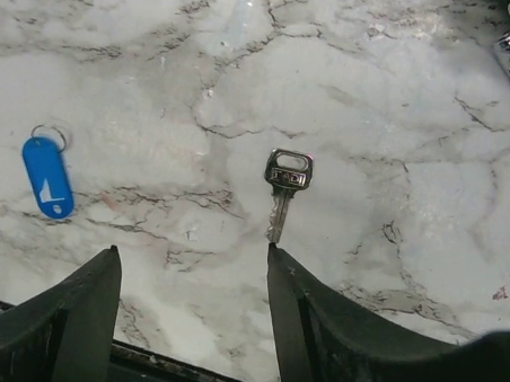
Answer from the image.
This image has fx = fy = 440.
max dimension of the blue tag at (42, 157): 5cm
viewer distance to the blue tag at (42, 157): 24cm
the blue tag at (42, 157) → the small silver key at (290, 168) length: 14cm
